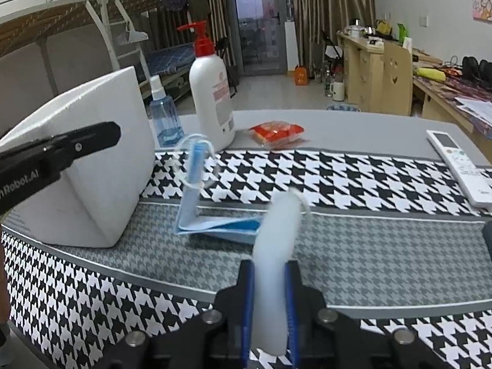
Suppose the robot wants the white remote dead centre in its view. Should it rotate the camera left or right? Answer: Right.
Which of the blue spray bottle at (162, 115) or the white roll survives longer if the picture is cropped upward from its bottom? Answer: The blue spray bottle.
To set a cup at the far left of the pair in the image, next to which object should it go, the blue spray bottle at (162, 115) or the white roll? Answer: The blue spray bottle.
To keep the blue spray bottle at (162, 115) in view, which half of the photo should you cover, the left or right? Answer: Right.
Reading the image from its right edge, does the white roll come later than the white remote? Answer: Yes.
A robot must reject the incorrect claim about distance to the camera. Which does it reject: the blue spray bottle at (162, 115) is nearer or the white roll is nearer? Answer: The blue spray bottle is nearer.
